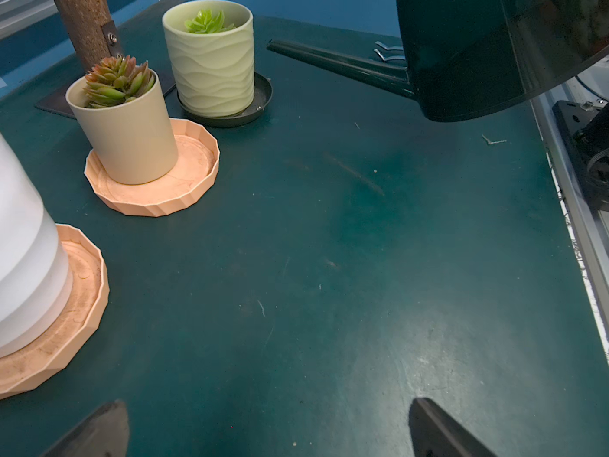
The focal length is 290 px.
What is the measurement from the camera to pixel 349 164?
0.355 m

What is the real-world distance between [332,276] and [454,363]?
0.350 ft

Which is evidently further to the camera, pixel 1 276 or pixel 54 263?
pixel 54 263

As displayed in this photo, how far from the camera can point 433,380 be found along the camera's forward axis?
221mm

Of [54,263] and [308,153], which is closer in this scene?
[54,263]

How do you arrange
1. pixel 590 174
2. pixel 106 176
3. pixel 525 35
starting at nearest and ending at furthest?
pixel 525 35 < pixel 106 176 < pixel 590 174

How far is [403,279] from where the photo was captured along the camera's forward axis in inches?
10.56

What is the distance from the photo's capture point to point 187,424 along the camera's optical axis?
18.3 cm

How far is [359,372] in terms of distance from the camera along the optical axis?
218 millimetres

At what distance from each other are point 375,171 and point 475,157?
128 mm

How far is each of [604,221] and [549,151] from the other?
10.9cm

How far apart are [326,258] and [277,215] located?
0.066 m

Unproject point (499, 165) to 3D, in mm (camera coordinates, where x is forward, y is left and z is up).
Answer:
(376, -226, 69)

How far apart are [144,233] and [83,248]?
0.052m

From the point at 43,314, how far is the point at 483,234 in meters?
0.377

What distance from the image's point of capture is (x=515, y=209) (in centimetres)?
33.5

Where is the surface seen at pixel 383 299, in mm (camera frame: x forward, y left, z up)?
(254, -64, -57)

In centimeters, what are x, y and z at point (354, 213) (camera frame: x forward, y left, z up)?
(31.0, -4.9, 1.4)

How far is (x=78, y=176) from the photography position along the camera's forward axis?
30.0 centimetres

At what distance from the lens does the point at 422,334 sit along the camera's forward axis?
241 mm

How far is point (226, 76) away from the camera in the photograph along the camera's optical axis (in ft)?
1.107

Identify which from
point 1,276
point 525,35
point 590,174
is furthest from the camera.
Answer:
point 590,174

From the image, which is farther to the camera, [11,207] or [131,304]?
[131,304]
